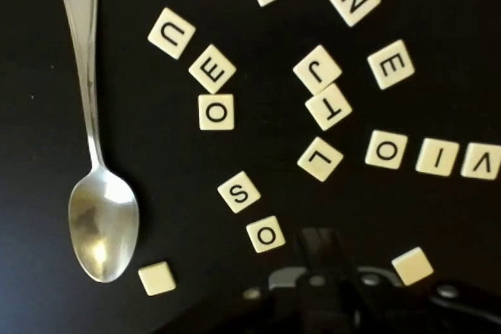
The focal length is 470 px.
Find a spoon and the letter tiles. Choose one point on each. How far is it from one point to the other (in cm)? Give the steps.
Spoon: pixel (104, 225), depth: about 27.0 cm
Letter tiles: pixel (320, 159), depth: about 26.4 cm
Offset in the image plane: about 12.8 cm
Depth offset = 27.0 - 26.4 = 0.6 cm
Distance = sqrt(offset in the image plane^2 + depth offset^2) = sqrt(12.8^2 + 0.6^2) = 12.8 cm
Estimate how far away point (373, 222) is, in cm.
27.6
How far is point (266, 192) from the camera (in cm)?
27.3
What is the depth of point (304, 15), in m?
0.239
